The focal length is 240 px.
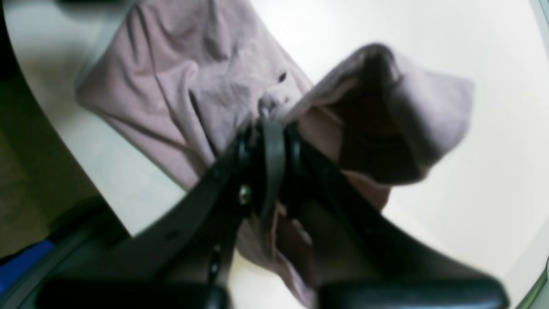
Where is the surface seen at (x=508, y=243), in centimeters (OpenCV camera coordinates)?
(35.2, 13.3, 34.8)

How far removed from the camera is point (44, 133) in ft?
2.289

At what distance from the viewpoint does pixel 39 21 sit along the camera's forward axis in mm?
179

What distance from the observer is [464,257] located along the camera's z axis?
12.75 inches

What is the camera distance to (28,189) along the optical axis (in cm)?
70.3

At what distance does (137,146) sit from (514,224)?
0.515 meters

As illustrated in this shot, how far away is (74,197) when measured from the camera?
737 mm

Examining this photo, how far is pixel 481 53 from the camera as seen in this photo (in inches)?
11.61

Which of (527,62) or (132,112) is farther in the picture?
(527,62)

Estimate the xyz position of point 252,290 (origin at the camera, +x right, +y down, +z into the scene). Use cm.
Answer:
(-2.3, 14.0, 24.1)

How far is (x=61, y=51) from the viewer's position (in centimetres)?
18.5

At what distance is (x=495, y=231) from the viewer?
337 millimetres

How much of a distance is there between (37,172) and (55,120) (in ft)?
2.466

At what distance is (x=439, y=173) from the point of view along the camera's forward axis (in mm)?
296

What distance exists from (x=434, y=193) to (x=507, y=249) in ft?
0.601

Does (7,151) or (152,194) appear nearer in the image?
(152,194)

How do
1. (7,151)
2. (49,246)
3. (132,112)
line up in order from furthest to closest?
1. (7,151)
2. (49,246)
3. (132,112)

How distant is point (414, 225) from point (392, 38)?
0.735 ft

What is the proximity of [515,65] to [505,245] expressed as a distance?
260 millimetres

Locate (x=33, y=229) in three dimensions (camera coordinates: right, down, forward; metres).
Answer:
(-0.750, 0.232, 0.717)

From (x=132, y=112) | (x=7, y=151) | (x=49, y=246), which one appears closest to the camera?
(x=132, y=112)

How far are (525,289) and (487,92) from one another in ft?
1.103

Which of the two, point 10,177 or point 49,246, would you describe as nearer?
point 49,246
